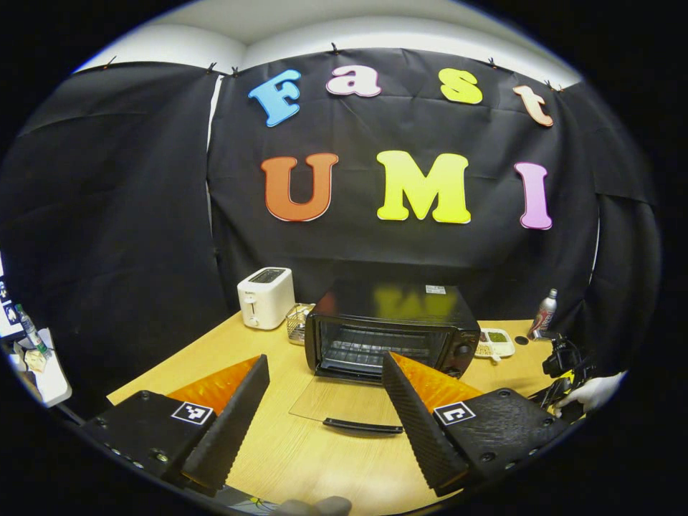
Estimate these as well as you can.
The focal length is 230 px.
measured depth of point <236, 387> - 9.0 cm
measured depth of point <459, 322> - 34.4 cm
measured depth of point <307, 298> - 85.2 cm
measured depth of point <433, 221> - 72.8 cm
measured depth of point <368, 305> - 42.9 cm
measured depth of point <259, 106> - 74.0 cm
